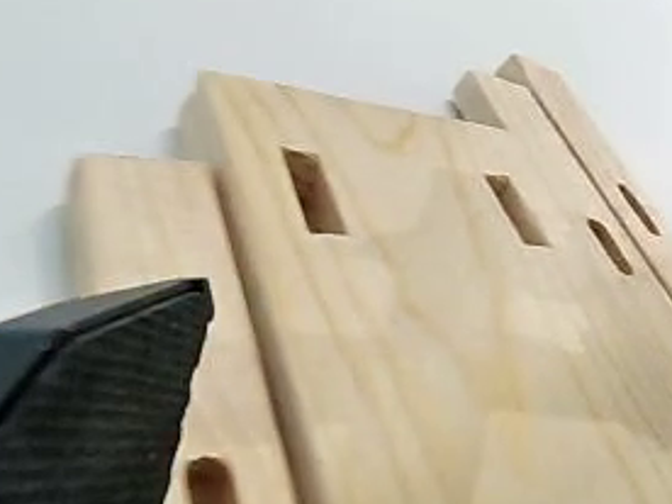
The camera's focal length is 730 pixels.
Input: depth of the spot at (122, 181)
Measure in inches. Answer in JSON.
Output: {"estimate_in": 7.9}
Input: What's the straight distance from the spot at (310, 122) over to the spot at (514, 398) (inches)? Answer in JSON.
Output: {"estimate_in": 4.5}
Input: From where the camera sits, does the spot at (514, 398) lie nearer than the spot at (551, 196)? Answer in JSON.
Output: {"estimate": true}
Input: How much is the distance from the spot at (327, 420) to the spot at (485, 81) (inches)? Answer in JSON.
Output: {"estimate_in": 8.3}
